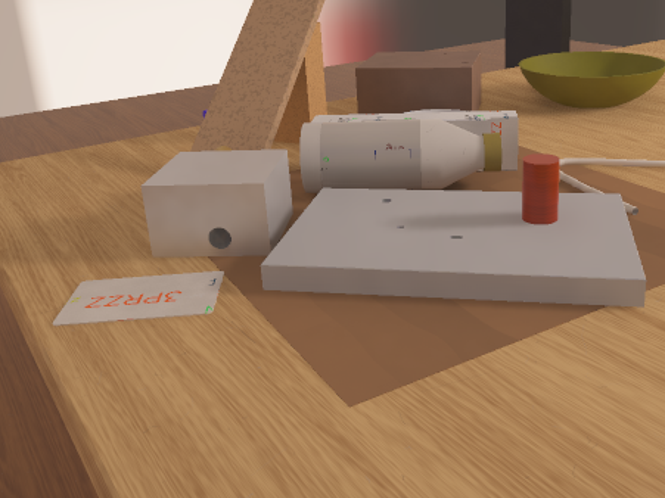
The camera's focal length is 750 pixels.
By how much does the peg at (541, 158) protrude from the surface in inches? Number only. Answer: 1.6
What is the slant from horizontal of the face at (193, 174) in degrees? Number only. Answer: 0
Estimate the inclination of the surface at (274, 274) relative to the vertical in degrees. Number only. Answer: 0
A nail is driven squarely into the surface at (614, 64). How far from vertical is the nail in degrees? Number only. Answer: 58
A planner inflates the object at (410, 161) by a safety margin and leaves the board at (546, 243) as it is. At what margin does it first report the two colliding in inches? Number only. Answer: 0.6
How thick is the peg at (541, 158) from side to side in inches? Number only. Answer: 0.9
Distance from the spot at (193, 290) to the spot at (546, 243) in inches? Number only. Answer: 8.2
